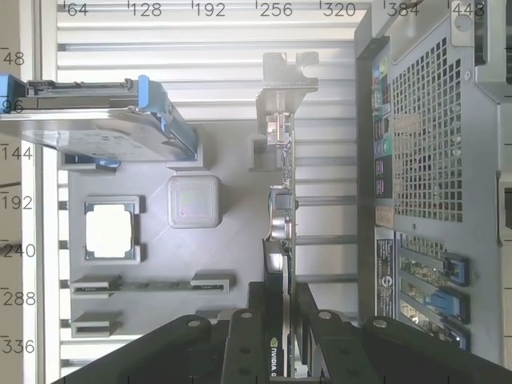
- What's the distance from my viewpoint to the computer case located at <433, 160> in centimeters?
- 20.1 cm
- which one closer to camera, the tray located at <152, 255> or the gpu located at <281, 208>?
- The gpu
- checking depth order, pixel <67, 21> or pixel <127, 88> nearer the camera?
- Pixel <127, 88>
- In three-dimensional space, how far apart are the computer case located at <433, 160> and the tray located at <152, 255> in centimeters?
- 25.3 cm
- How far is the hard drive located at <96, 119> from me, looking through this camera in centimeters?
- 16.7 cm
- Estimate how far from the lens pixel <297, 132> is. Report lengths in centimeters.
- 31.7 cm
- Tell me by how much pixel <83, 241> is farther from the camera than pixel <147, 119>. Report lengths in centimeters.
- 13.1 cm
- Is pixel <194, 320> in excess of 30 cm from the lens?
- No
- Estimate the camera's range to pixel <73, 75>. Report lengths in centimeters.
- 31.6 cm
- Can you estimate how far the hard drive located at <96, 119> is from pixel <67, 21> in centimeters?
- 22.7 cm
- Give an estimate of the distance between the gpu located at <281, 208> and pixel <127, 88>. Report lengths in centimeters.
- 10.0 cm
